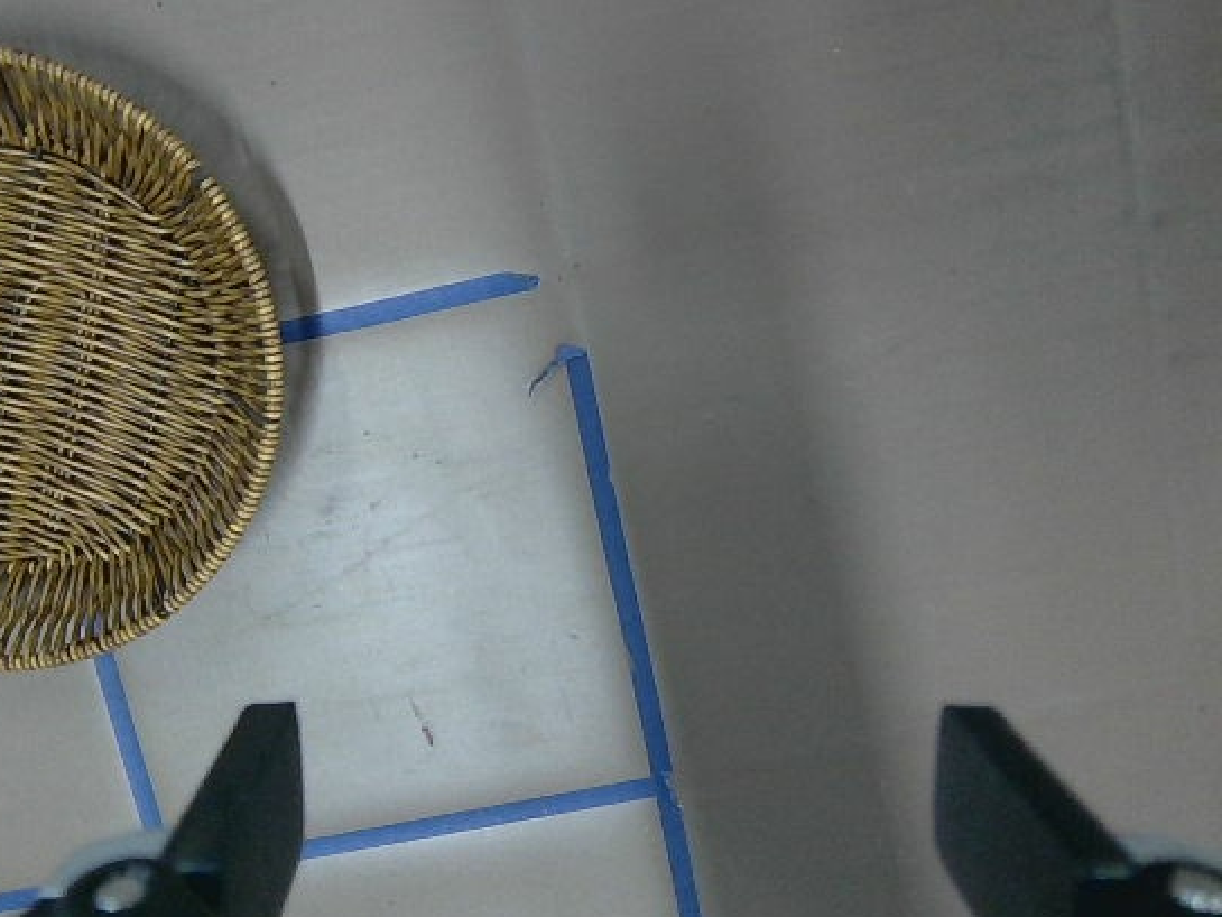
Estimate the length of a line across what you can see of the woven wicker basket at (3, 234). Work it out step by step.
Real size ≈ 24.5 cm
Edge pixels: (34, 57), (34, 667)
Size in the image = 667 − 57 = 610 px
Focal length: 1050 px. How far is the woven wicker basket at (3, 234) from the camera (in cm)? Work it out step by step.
Depth = focal length × real size / size in the image = 1050 × 24.5 / 610 = 42.2 cm
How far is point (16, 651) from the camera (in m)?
0.44
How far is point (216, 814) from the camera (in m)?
0.11
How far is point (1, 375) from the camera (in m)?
0.45
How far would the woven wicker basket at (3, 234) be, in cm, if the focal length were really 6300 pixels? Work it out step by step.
Depth = focal length × real size / size in the image = 6300 × 24.5 / 610 = 253.0 cm
